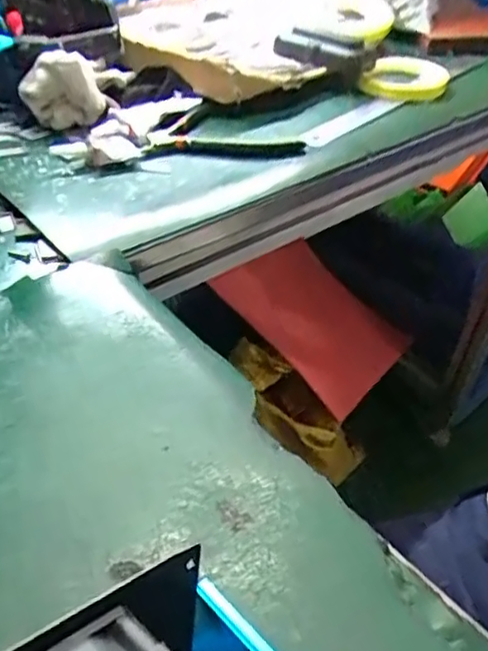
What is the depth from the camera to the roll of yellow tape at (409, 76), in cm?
65.0
